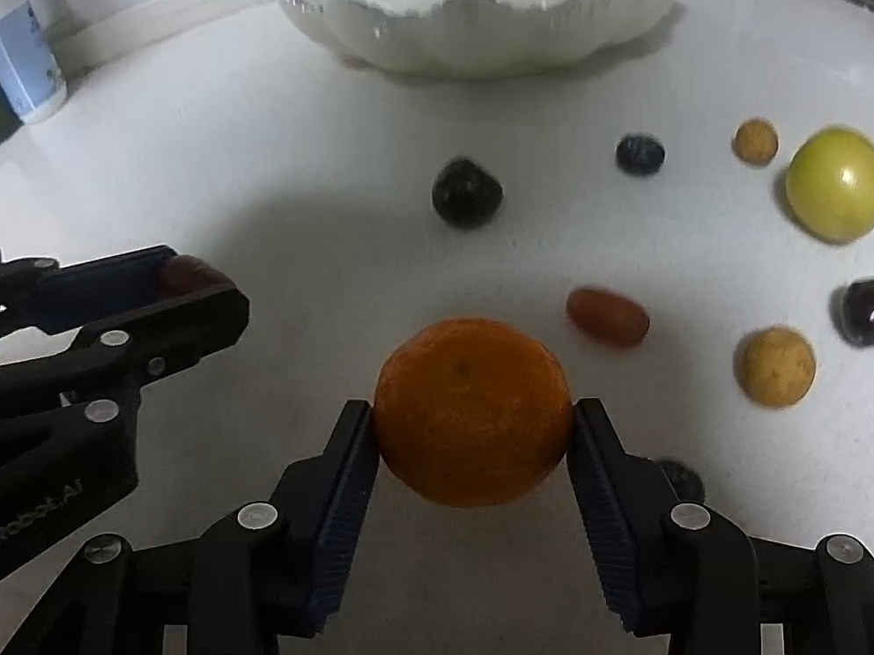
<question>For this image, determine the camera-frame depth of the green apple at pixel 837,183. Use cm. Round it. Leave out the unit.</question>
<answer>18</answer>
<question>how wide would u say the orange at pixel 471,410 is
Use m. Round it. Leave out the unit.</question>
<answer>0.04</answer>
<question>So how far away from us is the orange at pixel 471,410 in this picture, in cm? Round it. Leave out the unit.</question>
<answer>10</answer>
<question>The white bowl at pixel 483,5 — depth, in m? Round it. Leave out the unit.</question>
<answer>0.22</answer>
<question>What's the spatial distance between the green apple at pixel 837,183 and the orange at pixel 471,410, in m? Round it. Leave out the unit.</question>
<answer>0.17</answer>
